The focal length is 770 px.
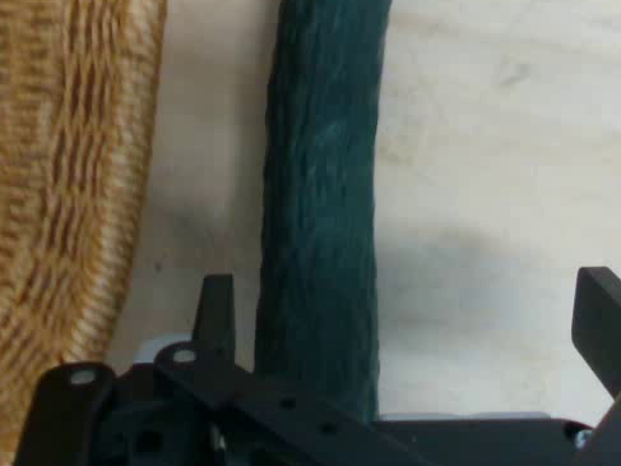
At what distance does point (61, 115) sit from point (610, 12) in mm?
178

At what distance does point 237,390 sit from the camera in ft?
0.401

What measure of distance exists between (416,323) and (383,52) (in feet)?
0.284

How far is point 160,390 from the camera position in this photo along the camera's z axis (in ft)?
0.438

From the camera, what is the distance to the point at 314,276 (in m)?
0.223

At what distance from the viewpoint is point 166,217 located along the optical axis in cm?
25.1

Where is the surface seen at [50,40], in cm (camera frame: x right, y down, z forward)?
(-8.3, -6.1, 24.1)

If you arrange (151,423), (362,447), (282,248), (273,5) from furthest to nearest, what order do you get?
1. (273,5)
2. (282,248)
3. (151,423)
4. (362,447)

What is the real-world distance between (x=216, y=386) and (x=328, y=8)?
0.454ft

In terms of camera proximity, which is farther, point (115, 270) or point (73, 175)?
point (73, 175)

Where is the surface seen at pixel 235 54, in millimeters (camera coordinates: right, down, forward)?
(-25, -59, 252)

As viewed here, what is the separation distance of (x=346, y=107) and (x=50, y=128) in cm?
9.3

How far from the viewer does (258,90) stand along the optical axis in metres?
0.252

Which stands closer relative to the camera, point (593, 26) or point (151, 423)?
point (151, 423)

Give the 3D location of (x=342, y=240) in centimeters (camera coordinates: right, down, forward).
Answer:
(0.9, 0.2, 22.7)

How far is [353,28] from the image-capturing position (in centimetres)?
22.9

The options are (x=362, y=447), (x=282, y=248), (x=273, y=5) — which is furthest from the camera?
(x=273, y=5)

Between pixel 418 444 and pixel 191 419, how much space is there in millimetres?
39

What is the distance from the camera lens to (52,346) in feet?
0.774

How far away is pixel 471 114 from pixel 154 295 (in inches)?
4.66

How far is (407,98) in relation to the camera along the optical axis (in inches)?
9.94

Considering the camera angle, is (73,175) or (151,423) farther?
(73,175)

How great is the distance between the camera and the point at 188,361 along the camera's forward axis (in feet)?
0.438
